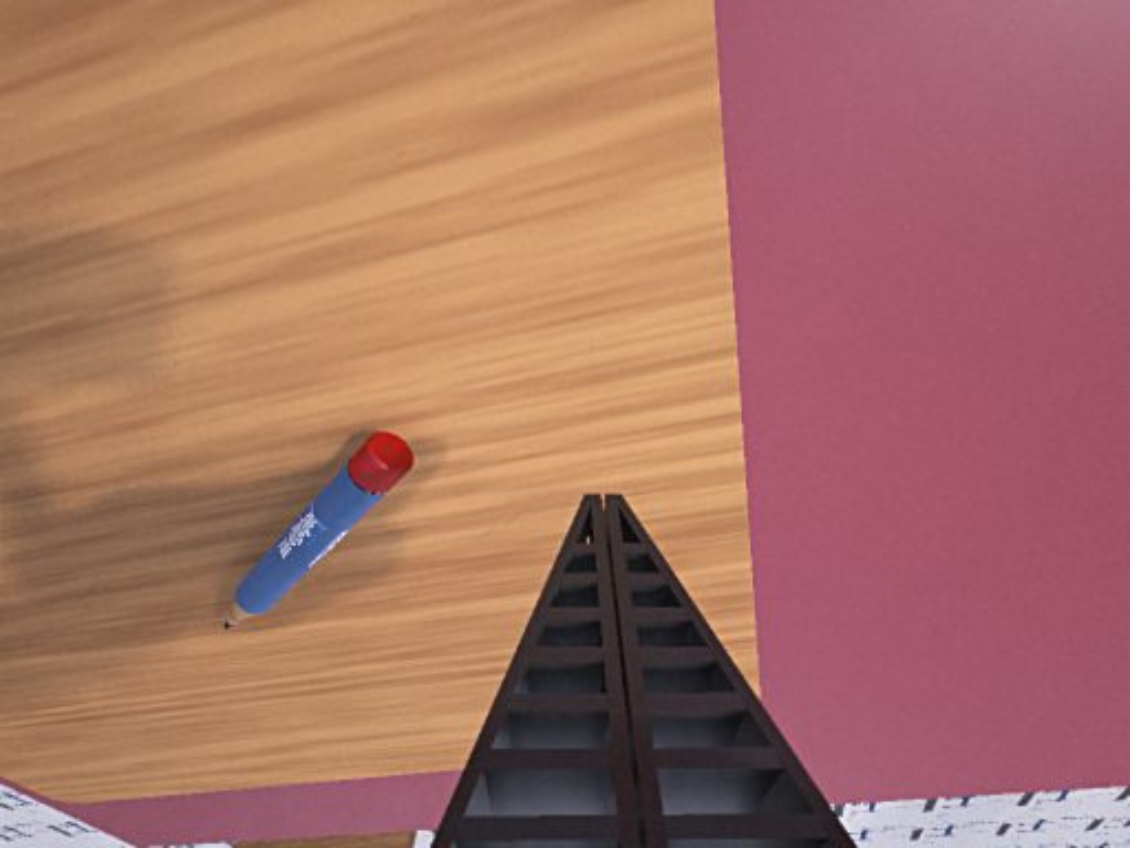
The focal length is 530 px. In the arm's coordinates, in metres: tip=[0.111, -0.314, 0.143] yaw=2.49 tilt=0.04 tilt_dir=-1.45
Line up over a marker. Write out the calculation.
Marker: pixel (323, 524)
Going straight down, the gripper lands at: (594, 374)
Gap right in the image ~ -0.089 m
Gap up in the image ~ -0.050 m
Image right, in the arm's axes = (cos(yaw), sin(yaw)) = (cos(2.49), sin(2.49)) = (-0.795, 0.606)
Image up, in the arm's axes = (-sin(yaw), cos(yaw)) = (-0.606, -0.795)
Move = gap right * image right + gap up * image up = -0.089 * (-0.795, 0.606) + (-0.050) * (-0.606, -0.795) = (0.101, -0.014) m
Goal = tip + move = (0.111, -0.314) + (0.101, -0.014) = (0.212, -0.328) m
Distance to move = sqrt(0.101**2 + (-0.014)**2) = 0.102 m
Lined up before the move (within 0.02 m)? 0.102 >= 0.02, so no
